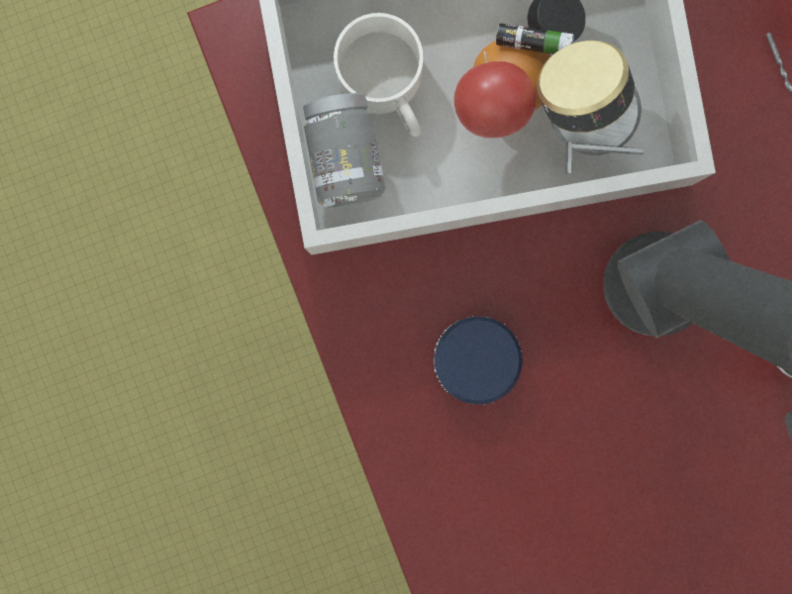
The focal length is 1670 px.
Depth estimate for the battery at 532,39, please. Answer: 154 centimeters.
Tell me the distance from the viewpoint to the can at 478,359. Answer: 160 centimeters.
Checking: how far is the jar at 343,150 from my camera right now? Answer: 151 centimeters.
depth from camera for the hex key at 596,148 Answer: 156 centimeters.
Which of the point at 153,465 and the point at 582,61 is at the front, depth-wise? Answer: The point at 582,61.
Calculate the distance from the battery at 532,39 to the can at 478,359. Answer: 31 centimeters.
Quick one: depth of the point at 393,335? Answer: 163 centimeters.
